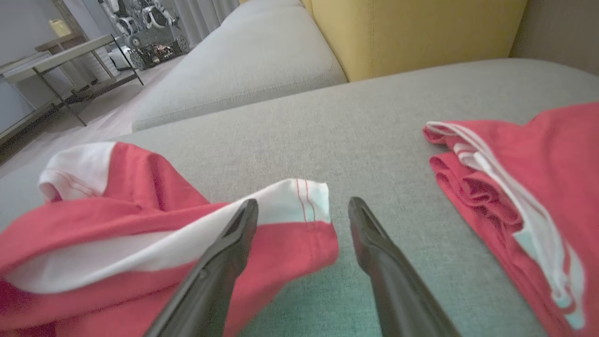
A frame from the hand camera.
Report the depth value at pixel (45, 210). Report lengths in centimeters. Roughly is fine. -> 11 centimeters
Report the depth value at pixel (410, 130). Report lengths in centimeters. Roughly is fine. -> 23 centimeters
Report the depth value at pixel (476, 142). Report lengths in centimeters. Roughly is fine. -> 16 centimeters
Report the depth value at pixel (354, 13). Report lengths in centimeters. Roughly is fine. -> 43 centimeters
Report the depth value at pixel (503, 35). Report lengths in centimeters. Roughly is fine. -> 41 centimeters
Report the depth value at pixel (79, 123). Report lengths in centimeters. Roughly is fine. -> 180 centimeters
